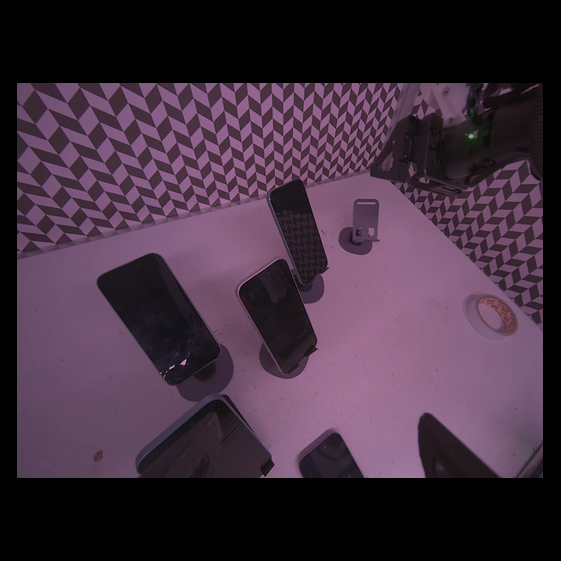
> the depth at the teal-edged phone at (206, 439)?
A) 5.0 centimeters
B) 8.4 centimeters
B
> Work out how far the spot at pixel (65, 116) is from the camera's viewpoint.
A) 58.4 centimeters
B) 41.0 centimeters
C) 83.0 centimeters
B
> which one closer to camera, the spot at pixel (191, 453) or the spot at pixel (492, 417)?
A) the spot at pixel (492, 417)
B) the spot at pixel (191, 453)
B
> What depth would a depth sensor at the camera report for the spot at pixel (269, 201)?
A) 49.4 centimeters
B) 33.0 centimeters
B
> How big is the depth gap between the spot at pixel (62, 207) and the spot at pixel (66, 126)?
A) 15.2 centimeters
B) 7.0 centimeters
B
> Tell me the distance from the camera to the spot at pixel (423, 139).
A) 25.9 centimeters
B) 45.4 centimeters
A
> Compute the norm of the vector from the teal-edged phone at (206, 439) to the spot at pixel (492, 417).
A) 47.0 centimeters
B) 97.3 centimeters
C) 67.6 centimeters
A
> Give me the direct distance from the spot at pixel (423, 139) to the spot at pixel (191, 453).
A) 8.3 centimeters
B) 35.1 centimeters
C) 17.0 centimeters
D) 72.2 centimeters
B
